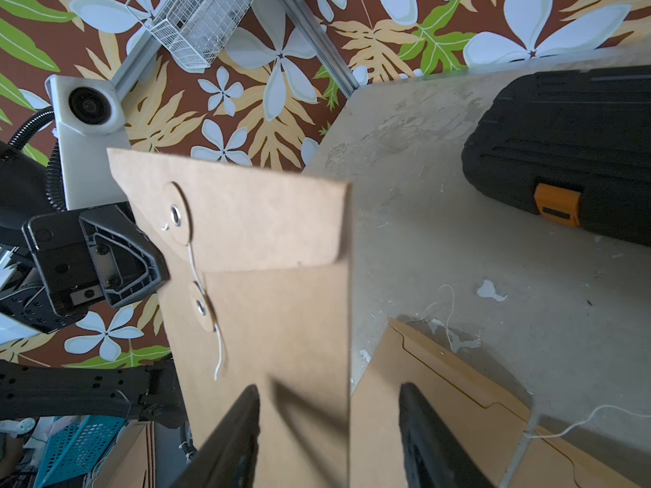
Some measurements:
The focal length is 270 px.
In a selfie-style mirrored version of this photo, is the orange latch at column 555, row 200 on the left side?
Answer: Yes.
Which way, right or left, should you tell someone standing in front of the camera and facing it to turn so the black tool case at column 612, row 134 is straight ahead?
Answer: Left.
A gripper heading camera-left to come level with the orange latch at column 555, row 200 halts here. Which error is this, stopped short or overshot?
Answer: Overshot.
